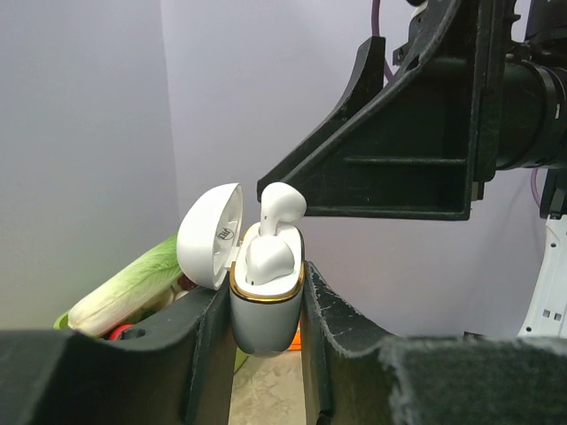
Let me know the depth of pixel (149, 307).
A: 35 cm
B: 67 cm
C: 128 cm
B: 67 cm
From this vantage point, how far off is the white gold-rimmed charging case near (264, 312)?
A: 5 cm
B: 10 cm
B: 10 cm
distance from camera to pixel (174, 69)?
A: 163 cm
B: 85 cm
B: 85 cm
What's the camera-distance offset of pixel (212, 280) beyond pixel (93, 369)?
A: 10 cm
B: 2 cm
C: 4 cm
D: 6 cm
D: 6 cm
